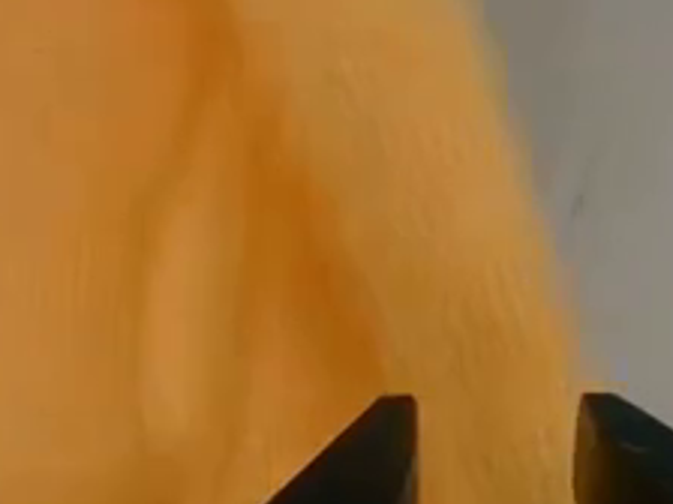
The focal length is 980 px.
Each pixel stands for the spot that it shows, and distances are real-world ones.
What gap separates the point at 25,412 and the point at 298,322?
0.135 ft

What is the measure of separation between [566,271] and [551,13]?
0.049 m

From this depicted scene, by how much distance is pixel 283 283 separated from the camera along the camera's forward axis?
0.149 m

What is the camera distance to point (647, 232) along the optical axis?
0.570ft

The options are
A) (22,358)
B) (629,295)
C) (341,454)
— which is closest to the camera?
(341,454)

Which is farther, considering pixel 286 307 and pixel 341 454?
pixel 286 307

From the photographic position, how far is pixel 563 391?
0.150 metres

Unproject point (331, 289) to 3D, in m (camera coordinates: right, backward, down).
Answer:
(0.000, -0.149, 0.006)

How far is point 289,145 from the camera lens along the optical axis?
0.151m

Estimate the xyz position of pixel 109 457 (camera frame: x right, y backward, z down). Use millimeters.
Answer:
(-32, -141, 30)

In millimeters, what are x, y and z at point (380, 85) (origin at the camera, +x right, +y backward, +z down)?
(7, -151, -26)

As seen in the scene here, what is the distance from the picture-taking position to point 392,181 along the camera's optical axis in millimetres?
148

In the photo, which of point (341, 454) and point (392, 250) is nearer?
point (341, 454)

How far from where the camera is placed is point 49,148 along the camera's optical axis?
14.9 centimetres

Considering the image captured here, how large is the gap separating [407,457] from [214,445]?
5.8 cm

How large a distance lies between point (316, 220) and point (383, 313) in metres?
0.018

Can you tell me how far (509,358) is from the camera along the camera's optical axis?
14.7cm

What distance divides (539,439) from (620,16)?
0.279 feet

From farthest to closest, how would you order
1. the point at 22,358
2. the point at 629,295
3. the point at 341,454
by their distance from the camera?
the point at 629,295, the point at 22,358, the point at 341,454

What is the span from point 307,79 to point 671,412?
0.279 feet

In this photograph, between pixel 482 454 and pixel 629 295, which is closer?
pixel 482 454

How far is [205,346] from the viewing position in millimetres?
146

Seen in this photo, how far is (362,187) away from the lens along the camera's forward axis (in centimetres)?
14.8
